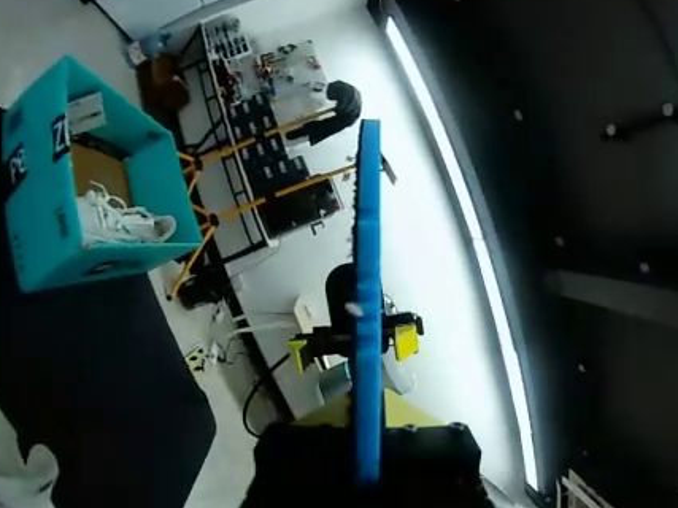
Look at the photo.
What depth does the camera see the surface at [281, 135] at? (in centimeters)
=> 262.3
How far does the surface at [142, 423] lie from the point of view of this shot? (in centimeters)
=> 43.6
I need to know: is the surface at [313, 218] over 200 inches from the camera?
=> nope
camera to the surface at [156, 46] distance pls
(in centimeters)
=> 226.1
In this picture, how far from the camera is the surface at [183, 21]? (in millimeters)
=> 2428
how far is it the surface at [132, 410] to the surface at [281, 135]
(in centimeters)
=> 251.8
